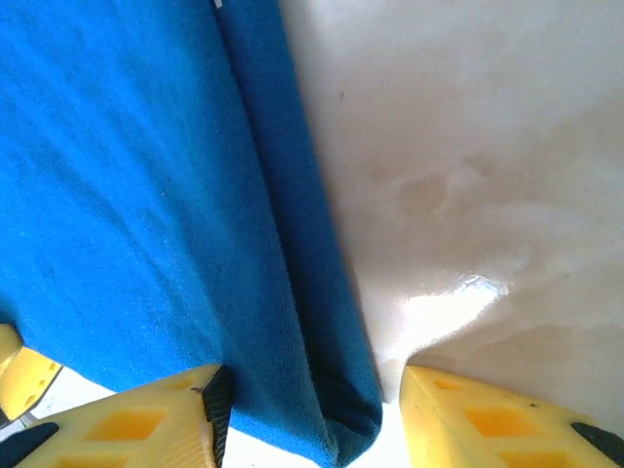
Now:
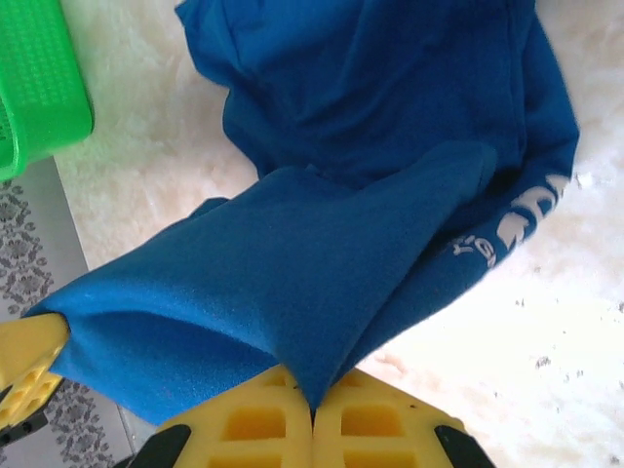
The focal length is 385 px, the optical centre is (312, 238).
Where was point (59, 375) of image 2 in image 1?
moved
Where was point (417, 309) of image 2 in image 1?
on the gripper
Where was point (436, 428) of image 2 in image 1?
on the gripper
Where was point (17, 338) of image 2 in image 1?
out of view
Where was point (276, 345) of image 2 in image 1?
on the gripper
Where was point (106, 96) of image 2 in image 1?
out of view
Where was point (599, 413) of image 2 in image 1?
out of view
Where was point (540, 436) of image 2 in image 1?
out of view
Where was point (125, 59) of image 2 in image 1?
out of view
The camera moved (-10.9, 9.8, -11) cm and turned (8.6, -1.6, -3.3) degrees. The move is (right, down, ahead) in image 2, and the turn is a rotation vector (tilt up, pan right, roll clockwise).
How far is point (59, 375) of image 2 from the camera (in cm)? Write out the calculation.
In image 1: it moved, so can't triangulate
Depth by eye ~ 21.9 cm
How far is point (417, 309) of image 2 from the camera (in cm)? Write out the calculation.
In image 1: it moves with the camera, so can't triangulate
Depth by eye ~ 10.3 cm
